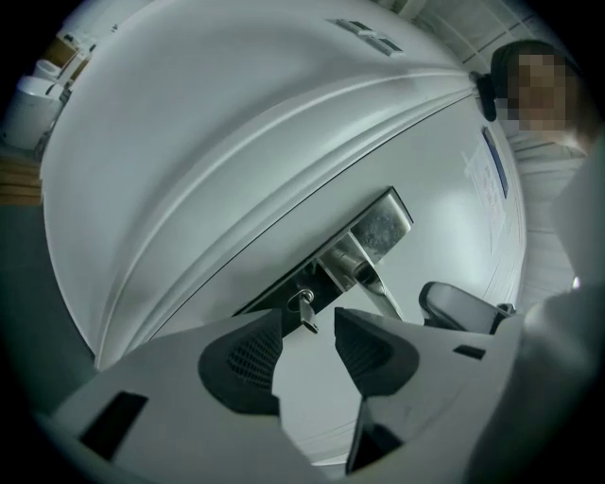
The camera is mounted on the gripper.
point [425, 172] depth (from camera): 195 mm
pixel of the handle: [364, 273]
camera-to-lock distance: 172 mm
